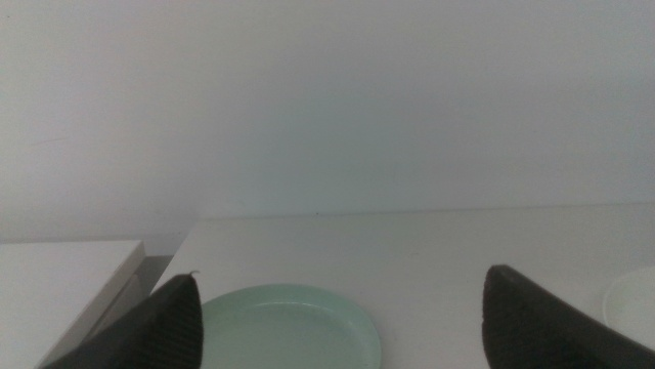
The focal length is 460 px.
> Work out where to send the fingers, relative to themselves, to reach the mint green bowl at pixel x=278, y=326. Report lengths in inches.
1.9 in to the left, 8.2 in down, 9.8 in forward
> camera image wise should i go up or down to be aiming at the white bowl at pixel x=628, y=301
down
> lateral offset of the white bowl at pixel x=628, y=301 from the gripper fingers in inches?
10.8 in to the right
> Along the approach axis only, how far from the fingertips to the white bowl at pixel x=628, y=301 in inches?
10.1 in
